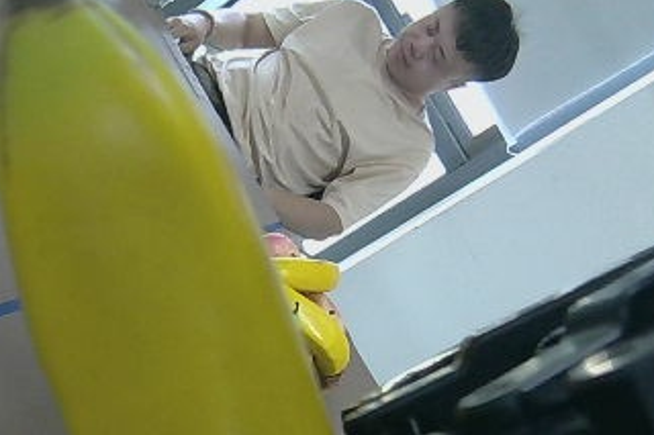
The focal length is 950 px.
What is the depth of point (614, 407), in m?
0.114
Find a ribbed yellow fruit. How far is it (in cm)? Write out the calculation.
Location: (178, 374)
Edges: (70, 433), (313, 381)
Apparent size = √((313 − 70)² + (433 − 381)²) = 249 px
Physical size ≈ 3.8 cm
Distance from the camera = focal length × physical size / apparent size = 950 × 3.8 / 249 = 14.5 cm
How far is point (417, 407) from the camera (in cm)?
19.5
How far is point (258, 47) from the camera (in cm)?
220.4
